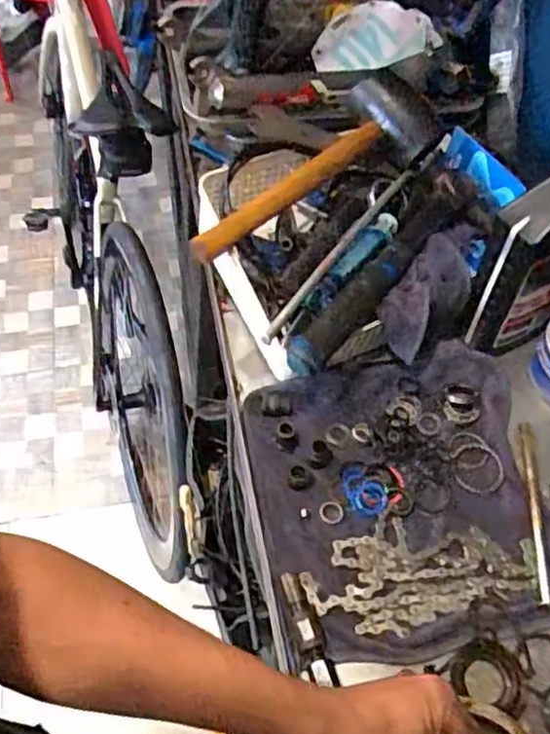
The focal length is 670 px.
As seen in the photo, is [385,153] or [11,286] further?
[11,286]

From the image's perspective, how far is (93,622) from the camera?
1.347 ft

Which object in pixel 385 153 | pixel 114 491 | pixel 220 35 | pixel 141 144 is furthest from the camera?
pixel 114 491

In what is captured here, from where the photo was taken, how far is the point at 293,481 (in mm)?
635

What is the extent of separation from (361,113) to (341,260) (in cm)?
22.2

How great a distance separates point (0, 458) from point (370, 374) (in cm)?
115.4

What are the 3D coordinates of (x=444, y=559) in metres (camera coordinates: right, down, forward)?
(0.148, 0.167, 0.601)

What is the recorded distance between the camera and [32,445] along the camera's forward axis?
1.60m

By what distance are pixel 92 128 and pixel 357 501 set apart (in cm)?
66.1

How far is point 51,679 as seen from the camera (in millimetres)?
407

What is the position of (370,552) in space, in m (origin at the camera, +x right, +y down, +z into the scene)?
(0.082, 0.160, 0.593)

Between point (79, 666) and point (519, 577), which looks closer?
point (79, 666)

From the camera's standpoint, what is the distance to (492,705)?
52.5cm

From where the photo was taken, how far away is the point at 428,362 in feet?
2.38

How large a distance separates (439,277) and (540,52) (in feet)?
1.24

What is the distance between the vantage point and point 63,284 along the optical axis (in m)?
1.84

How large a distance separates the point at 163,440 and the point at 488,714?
886 millimetres

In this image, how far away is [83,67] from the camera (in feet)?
4.63

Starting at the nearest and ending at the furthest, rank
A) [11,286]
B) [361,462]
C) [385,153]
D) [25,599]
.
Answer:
1. [25,599]
2. [361,462]
3. [385,153]
4. [11,286]

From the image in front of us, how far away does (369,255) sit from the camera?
673mm

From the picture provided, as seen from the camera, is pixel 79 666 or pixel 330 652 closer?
pixel 79 666

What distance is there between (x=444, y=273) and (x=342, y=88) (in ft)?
0.92

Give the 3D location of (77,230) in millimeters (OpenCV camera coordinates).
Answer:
(-435, -302, 1443)
